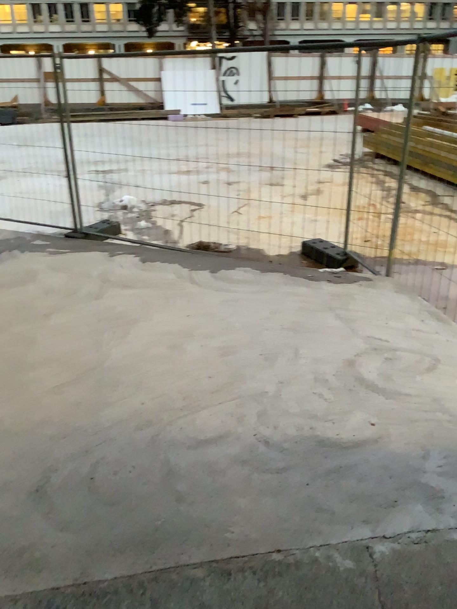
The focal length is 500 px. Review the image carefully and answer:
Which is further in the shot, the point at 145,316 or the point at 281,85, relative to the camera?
the point at 281,85

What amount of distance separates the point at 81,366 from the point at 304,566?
5.65 feet

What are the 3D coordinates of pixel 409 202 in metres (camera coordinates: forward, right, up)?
(3.62, 1.30, 0.69)

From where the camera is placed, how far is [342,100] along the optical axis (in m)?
3.81

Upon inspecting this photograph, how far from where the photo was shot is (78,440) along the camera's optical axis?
2172 mm

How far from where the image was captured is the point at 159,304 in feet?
12.0

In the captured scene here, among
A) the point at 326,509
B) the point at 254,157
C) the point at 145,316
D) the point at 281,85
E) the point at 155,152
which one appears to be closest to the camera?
the point at 326,509

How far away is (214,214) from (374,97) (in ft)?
5.63

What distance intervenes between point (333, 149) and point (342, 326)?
153 centimetres

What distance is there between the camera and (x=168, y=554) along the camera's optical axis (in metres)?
1.59

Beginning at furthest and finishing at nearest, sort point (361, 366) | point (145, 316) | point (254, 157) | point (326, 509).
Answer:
point (254, 157)
point (145, 316)
point (361, 366)
point (326, 509)

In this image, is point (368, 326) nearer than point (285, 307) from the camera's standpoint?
Yes

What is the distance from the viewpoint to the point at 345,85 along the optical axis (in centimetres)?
375

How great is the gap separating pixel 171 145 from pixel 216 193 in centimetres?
62

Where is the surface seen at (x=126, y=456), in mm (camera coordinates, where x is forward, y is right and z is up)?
(2053, -412, -647)

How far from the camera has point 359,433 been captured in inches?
84.6

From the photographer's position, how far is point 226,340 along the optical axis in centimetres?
306

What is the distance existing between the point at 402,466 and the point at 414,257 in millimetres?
2099

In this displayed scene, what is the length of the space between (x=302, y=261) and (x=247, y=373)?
194 centimetres

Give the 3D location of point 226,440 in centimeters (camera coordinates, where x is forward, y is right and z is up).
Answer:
(214, -1, -60)

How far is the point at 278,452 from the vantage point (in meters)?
2.05

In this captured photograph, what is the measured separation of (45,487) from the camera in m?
1.89

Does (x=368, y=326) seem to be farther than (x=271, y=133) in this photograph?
No
